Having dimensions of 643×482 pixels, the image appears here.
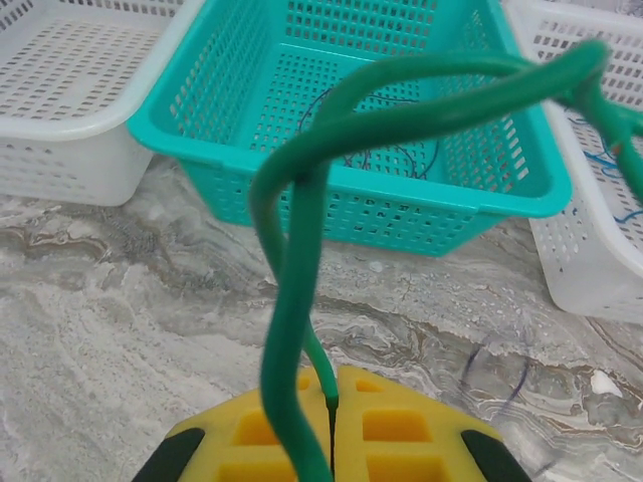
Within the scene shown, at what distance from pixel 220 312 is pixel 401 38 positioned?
0.383 metres

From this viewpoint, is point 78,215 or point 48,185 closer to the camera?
point 48,185

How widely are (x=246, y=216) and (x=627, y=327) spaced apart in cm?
30.7

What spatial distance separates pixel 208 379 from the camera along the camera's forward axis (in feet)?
0.784

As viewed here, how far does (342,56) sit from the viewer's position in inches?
18.65

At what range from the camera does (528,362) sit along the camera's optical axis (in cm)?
27.6

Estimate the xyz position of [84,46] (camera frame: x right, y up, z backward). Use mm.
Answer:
(-259, 209, -417)

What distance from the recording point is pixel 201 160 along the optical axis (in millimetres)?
205

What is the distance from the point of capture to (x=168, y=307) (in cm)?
26.2

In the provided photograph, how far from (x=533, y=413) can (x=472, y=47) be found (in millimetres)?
333

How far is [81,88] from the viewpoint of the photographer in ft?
1.229

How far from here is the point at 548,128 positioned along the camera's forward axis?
0.264 m

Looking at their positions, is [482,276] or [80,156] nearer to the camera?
[80,156]

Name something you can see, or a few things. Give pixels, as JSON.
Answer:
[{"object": "green wire", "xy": [299, 261]}]

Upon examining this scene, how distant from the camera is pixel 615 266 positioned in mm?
217

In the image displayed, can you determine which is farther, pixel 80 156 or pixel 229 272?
pixel 229 272

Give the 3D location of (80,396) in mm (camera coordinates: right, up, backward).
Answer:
(-141, -89, -223)

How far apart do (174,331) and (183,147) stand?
0.120m
